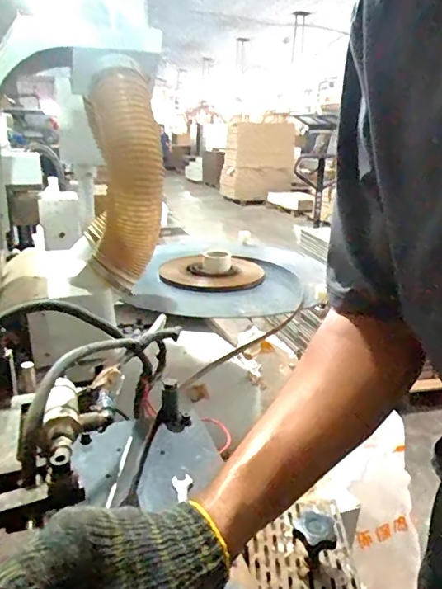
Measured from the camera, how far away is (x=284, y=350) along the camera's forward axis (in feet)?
3.72

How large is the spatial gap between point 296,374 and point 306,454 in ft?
0.28

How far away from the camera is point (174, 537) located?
0.938 ft

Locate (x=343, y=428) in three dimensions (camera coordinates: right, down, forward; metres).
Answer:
(0.100, 0.110, 0.387)

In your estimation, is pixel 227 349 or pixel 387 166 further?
pixel 227 349

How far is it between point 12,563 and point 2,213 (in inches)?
33.53

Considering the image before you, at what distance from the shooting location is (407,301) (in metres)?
0.38

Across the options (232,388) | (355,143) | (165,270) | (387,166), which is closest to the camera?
(387,166)

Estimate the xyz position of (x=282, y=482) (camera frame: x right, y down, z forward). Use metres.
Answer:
(0.046, 0.140, 0.351)

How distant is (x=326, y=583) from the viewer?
51.5 cm

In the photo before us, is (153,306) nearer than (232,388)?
No

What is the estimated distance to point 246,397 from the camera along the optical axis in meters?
1.07

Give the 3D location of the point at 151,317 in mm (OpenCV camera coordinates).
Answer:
(-177, 58, 1201)

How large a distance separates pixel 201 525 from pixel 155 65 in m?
0.88

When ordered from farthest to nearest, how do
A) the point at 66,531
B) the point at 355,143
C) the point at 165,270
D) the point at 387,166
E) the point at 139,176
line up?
the point at 165,270, the point at 139,176, the point at 355,143, the point at 387,166, the point at 66,531

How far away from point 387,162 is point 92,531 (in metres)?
0.30

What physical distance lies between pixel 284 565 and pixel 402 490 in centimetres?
84.1

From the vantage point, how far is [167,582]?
26.4 cm

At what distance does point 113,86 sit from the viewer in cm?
84.3

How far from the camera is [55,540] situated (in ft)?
0.83

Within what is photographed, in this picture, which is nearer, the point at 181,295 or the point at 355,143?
the point at 355,143

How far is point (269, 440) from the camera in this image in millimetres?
362

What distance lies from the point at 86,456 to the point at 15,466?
0.592ft
